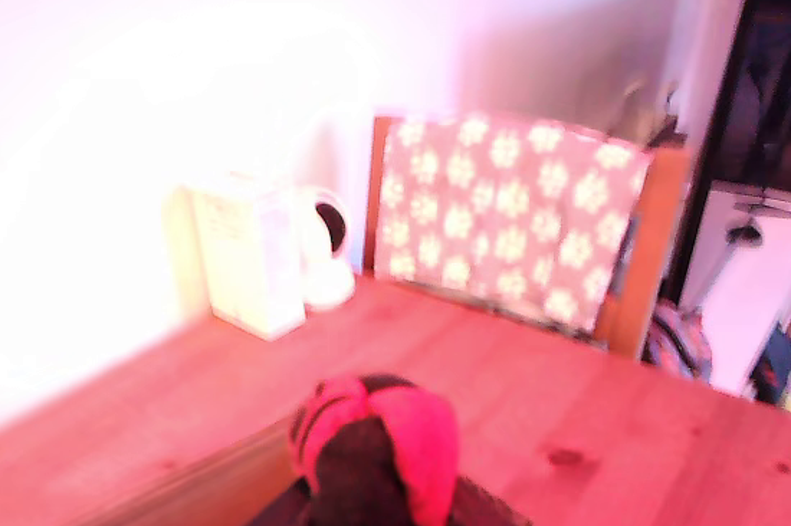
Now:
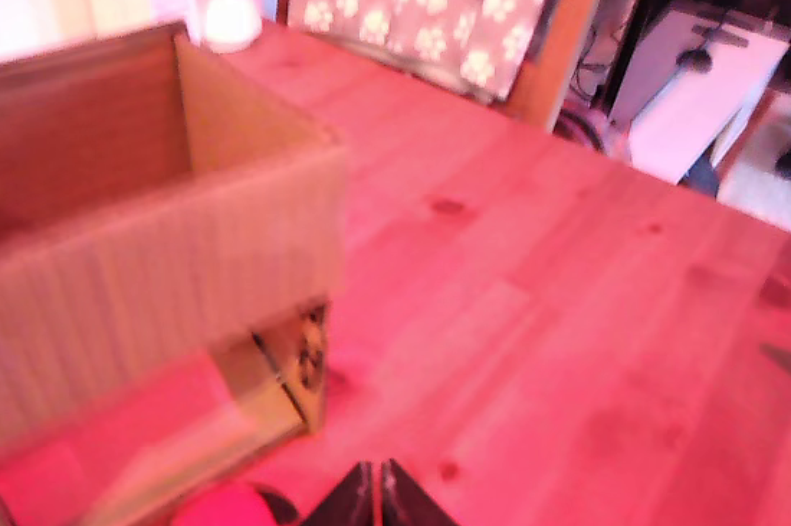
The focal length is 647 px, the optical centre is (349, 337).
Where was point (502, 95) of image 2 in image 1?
[588, 329]
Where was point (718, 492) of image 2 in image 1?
out of view
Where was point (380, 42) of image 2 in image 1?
[462, 288]
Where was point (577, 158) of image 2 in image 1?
[680, 391]
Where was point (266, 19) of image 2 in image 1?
[356, 275]
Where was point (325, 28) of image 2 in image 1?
[410, 278]
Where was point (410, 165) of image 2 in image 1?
[518, 414]
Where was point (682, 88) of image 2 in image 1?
[738, 264]
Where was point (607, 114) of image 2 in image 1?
[676, 308]
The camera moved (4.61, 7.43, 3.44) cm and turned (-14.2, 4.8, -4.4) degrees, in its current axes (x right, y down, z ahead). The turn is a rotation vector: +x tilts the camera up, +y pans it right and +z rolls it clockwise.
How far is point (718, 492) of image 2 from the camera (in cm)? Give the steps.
In image 1: out of view, so can't triangulate
Depth by eye: about 32.0 cm
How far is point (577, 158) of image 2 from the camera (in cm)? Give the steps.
In image 1: (680, 391)
Lens distortion: small
With the camera's turn undone = (680, 391) rotated by (14.2, -4.8, 4.4) degrees = (617, 253)
Shift in y = 253 - 158 = 95 px
Pixels from centre = 253 - 337 = -84 px
Depth = (focal length * move down - pixels from centre * move ahead) / shift = (647 * 7.43 - (-84) * 3.44) / 95 = (4807.21 - (-288.96)) / 95 = 5096.17 / 95 = 53.6 cm
